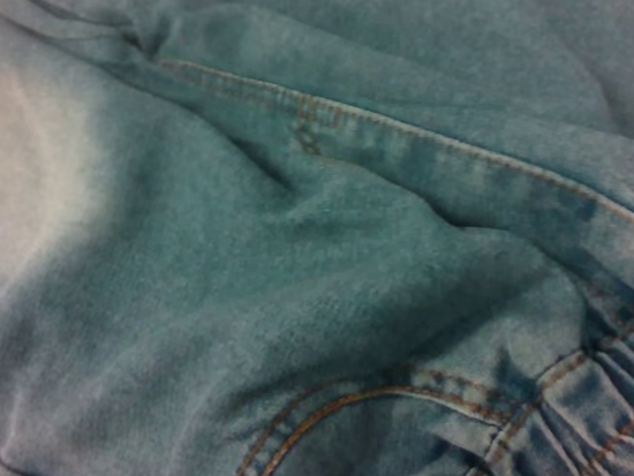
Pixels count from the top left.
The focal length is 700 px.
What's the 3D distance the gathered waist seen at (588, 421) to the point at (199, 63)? My estimate is 19.8 centimeters.
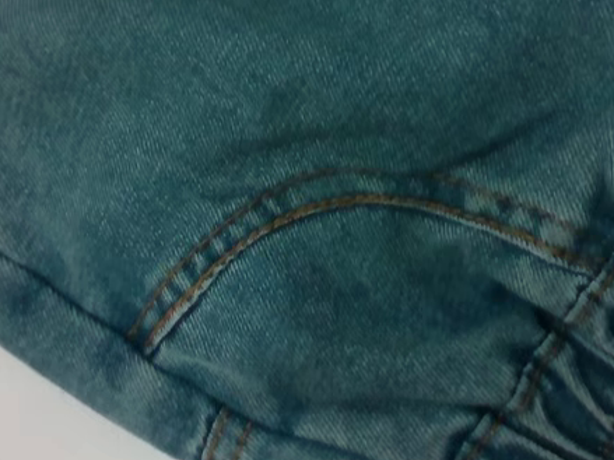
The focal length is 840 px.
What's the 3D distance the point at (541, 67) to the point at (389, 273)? My estimate is 5.9 centimeters.
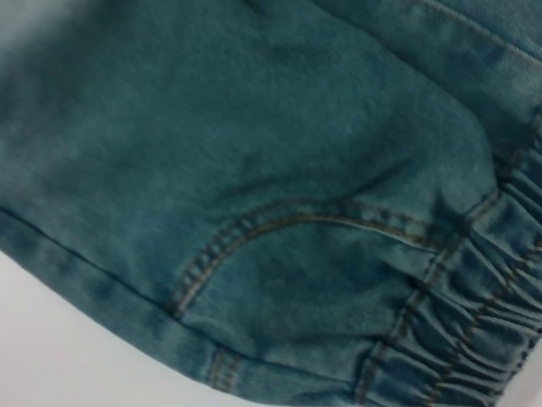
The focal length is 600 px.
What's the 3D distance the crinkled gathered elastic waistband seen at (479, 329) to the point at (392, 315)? My estimate is 3.0 centimeters.
